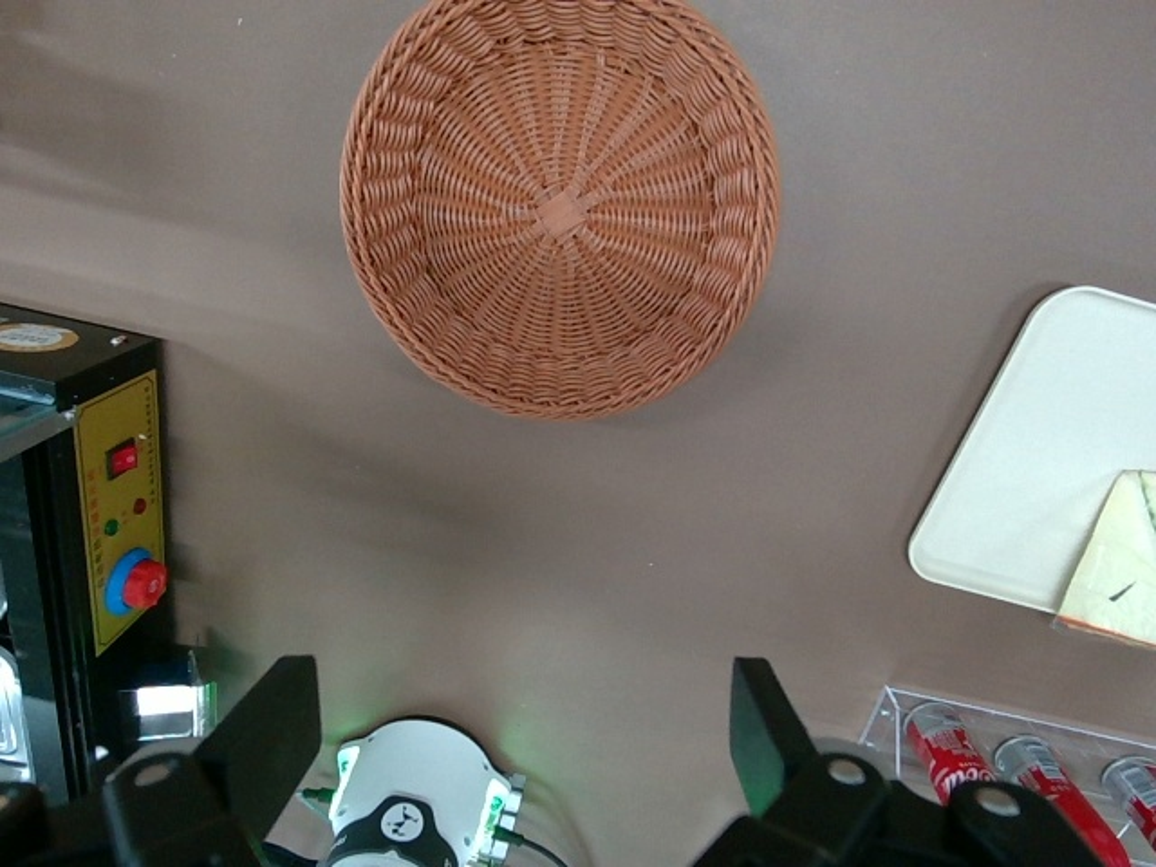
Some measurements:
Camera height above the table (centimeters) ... 54.2
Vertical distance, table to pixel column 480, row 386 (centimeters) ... 5.3
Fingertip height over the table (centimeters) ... 41.4
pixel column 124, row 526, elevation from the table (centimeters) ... 6.9
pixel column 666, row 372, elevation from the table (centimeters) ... 4.6
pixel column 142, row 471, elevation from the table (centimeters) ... 4.4
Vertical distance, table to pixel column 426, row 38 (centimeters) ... 5.4
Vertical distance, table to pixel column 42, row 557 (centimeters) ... 14.2
